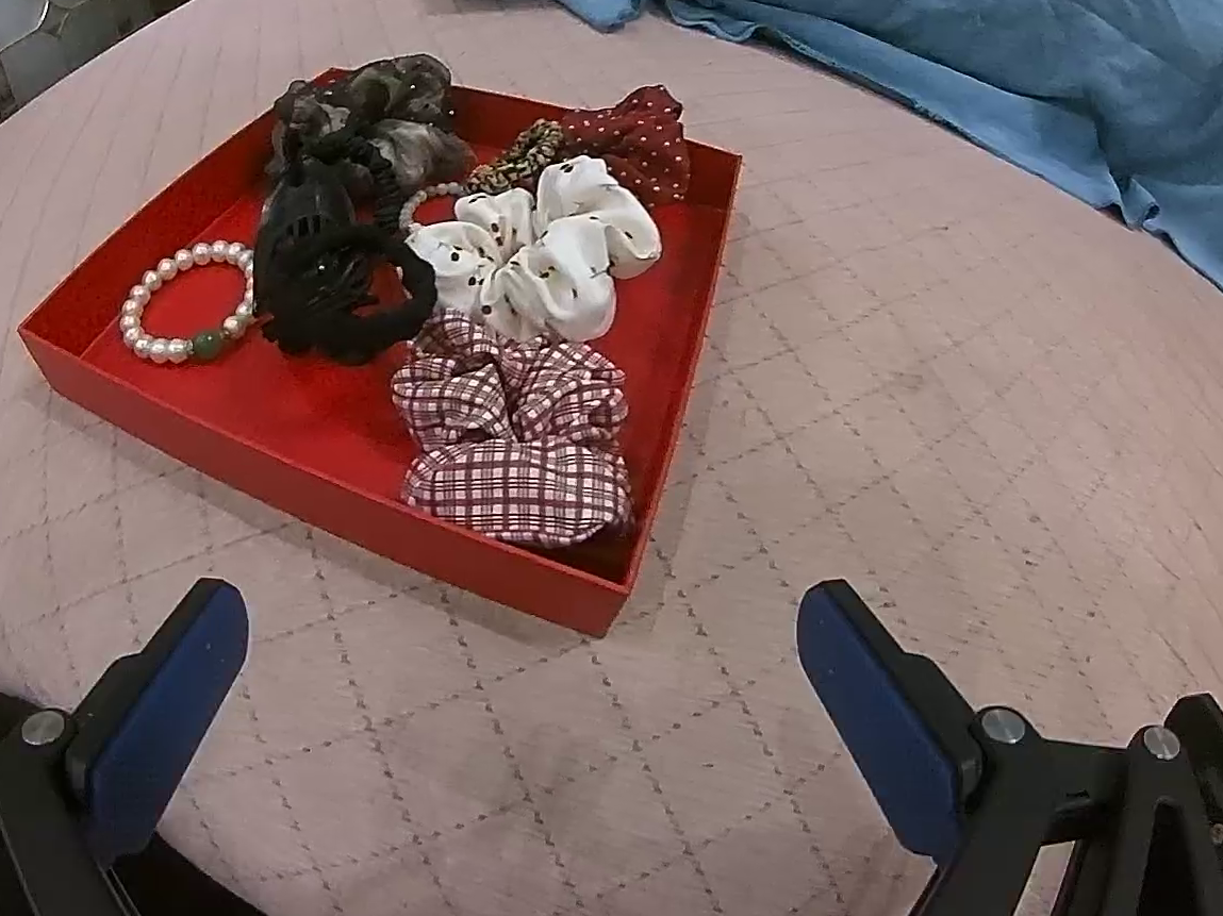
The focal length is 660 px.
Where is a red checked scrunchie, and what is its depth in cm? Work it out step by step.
Location: (514, 438)
Edge pixels: (394, 403), (625, 465)
Size in pixels = sqrt((625 - 394)^2 + (465 - 403)^2) = 239 px
Actual size: about 7.3 cm
Depth = focal length * actual size / size in pixels = 660 * 7.3 / 239 = 20.2 cm
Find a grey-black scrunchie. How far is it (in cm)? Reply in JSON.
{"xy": [373, 112], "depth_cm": 28.9}
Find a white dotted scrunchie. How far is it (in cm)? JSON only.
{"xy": [542, 257], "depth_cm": 21.1}
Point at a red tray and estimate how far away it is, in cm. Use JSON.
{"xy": [317, 442], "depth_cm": 21.6}
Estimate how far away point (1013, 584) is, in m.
0.192
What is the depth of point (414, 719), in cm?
16.4
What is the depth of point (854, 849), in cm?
13.8
